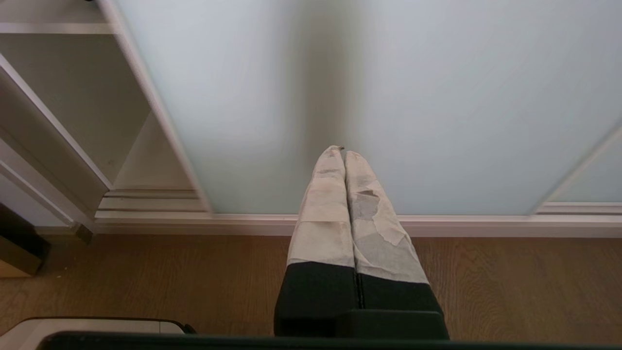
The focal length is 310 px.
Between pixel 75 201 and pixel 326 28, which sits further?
pixel 75 201

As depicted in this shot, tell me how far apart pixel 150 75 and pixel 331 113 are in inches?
11.20

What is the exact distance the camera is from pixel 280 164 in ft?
2.07

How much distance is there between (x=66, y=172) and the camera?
0.71 meters

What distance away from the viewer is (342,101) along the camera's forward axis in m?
0.50

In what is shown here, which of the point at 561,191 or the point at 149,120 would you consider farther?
the point at 149,120

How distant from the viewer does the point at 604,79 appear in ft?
1.54

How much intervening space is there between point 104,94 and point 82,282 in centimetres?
47.8

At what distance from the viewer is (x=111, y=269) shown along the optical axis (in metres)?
0.78

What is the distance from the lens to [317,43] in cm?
42.2

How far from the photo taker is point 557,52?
0.43 metres

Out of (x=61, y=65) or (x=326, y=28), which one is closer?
(x=326, y=28)

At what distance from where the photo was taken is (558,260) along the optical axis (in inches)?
31.92

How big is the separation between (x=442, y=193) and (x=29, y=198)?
0.91 meters

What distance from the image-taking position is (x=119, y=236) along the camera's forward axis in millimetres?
831

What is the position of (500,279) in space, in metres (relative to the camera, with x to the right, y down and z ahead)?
(0.470, 0.258, 0.777)

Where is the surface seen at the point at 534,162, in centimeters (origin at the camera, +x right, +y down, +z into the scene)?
(44.7, -3.1, 62.5)

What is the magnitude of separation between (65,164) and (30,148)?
0.301 ft

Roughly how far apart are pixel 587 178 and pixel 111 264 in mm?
1145

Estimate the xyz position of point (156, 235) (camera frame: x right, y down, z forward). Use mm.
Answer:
(-428, 156, 835)

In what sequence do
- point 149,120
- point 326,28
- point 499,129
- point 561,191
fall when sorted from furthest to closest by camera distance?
point 149,120, point 561,191, point 499,129, point 326,28

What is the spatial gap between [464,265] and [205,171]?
67.7cm

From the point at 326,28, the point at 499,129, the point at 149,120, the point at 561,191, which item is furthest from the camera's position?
the point at 149,120
